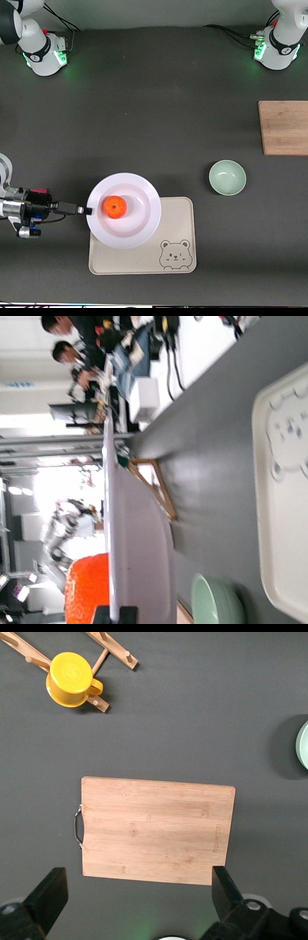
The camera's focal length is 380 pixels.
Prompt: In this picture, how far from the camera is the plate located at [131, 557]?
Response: 6.9 inches

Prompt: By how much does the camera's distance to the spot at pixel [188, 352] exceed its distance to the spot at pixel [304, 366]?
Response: 18.6 inches

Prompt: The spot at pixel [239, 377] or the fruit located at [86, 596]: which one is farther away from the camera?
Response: the spot at pixel [239, 377]

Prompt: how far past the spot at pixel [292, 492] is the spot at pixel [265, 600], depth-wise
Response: 3.0 inches

